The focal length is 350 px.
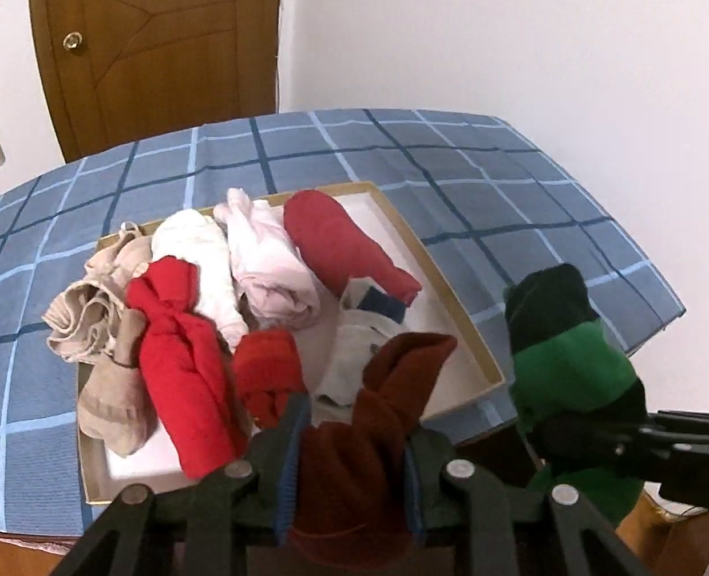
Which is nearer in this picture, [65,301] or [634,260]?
[65,301]

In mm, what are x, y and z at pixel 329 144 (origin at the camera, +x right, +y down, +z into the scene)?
(-34, -198, 455)

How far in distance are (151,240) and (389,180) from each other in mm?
271

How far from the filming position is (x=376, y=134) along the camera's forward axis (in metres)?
0.492

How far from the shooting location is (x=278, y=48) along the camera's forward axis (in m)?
1.112

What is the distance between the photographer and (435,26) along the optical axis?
673 millimetres

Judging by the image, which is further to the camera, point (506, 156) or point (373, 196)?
point (506, 156)

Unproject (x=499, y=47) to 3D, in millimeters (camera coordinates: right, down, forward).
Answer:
(306, -515, 569)

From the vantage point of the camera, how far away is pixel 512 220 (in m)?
0.383

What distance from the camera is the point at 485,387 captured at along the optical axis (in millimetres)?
233

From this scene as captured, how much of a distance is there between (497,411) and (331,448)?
0.182 m

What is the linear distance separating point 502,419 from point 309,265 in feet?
0.591

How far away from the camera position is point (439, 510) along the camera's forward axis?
0.062 metres

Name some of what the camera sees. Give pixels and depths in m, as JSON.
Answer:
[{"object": "dark red roll", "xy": [343, 245], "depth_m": 0.254}, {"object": "tray", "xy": [469, 325], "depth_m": 0.255}, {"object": "checked cloth", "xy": [475, 176], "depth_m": 0.441}]

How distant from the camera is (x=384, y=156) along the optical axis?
0.445 m

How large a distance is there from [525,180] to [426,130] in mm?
176

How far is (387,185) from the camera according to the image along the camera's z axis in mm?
397

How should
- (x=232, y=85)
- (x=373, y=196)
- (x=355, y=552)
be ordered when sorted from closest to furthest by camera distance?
(x=355, y=552) < (x=373, y=196) < (x=232, y=85)
